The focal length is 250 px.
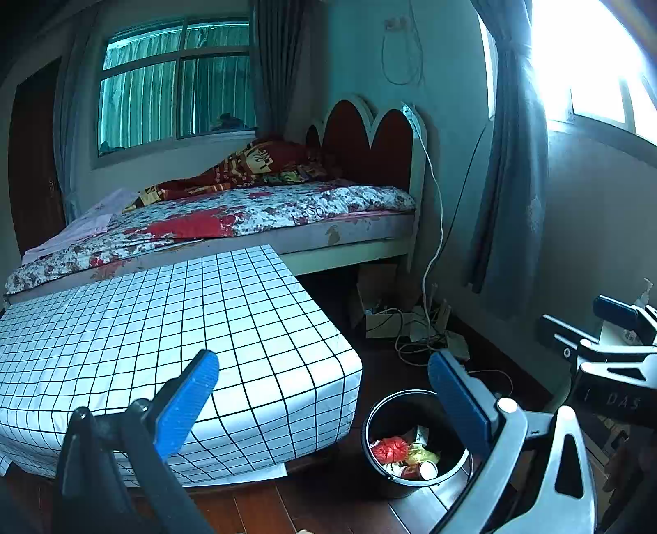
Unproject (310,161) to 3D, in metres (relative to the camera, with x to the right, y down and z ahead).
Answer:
(-0.068, -0.781, 1.521)

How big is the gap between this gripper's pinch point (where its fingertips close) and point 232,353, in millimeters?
275

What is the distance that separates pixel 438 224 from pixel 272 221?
0.705 meters

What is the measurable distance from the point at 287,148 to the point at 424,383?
5.060 ft

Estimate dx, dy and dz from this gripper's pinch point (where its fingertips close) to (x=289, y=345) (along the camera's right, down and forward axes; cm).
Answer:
(-4.7, 6.5, 24.3)

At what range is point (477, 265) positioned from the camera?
0.716 meters

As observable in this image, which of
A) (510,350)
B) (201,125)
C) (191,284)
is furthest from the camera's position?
(201,125)

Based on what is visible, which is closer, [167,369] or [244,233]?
[167,369]

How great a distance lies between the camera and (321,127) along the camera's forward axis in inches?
66.80

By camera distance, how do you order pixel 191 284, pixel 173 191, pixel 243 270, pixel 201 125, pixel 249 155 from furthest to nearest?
pixel 201 125 → pixel 249 155 → pixel 173 191 → pixel 243 270 → pixel 191 284

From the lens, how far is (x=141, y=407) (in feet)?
0.205

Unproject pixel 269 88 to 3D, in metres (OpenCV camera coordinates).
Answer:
(-0.434, -1.633, 1.655)

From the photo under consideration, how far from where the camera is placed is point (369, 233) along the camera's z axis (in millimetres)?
997

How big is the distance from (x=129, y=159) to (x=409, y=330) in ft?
7.803

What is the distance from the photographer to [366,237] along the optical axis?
1003mm

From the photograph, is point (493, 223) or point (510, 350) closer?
point (493, 223)

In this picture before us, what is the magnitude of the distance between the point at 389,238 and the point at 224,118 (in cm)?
202.3

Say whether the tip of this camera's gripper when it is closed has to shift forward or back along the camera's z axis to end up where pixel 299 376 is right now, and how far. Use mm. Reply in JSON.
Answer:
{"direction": "forward", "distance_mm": 188}

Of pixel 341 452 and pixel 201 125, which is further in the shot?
pixel 201 125

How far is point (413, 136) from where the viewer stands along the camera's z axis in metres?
0.943

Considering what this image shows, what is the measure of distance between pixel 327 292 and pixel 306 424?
3.203 ft

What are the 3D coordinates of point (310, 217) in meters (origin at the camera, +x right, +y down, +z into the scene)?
(-0.035, -0.221, 0.865)

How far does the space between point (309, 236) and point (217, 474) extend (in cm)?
77.1

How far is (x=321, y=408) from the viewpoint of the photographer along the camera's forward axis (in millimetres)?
350

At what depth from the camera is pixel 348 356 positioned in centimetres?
34.9

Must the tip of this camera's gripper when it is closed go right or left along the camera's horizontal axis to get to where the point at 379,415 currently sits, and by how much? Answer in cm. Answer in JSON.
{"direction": "right", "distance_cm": 13.4}

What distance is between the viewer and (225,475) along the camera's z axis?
35.9cm
